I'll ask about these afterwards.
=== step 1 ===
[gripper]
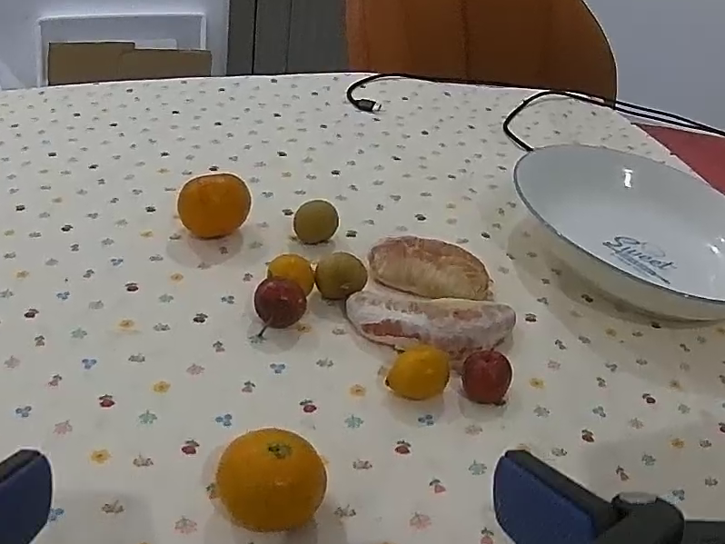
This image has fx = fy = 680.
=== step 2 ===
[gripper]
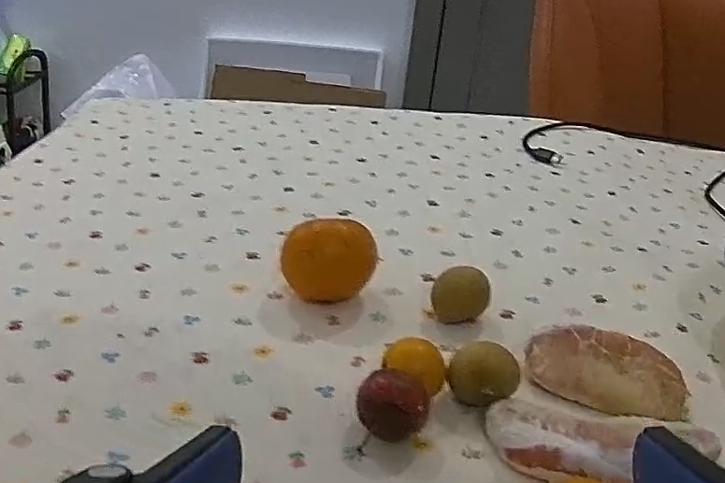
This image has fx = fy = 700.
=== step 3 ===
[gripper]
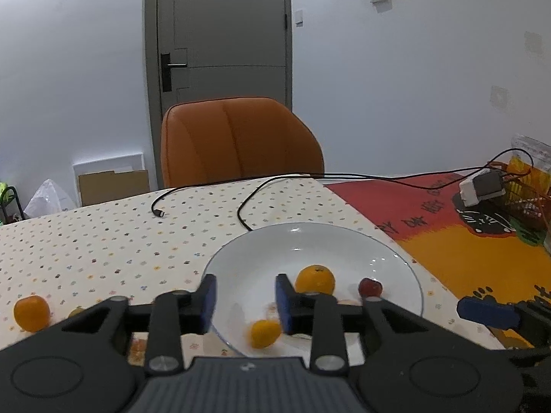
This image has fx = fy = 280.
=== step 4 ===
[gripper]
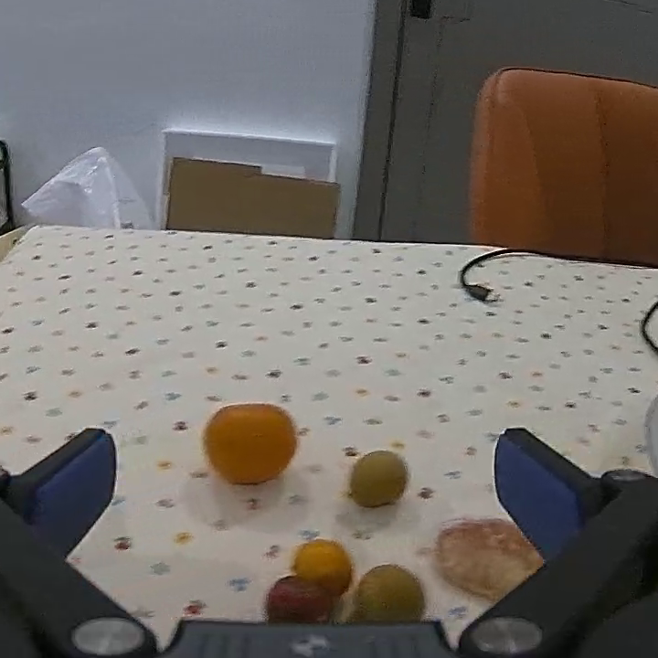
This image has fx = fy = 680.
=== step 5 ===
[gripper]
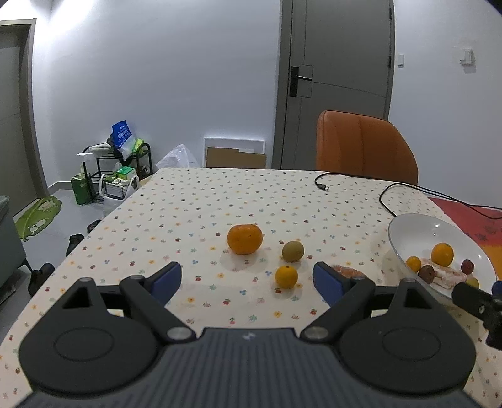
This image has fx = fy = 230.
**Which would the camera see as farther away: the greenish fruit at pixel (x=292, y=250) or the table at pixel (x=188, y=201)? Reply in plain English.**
My answer is the table.

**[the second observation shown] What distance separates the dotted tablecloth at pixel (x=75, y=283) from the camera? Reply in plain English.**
Estimated at 0.300m.

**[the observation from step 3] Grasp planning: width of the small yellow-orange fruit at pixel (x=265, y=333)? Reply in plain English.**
It measures about 0.026m.

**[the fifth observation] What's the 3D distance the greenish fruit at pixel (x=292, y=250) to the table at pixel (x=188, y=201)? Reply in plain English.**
About 0.220m.

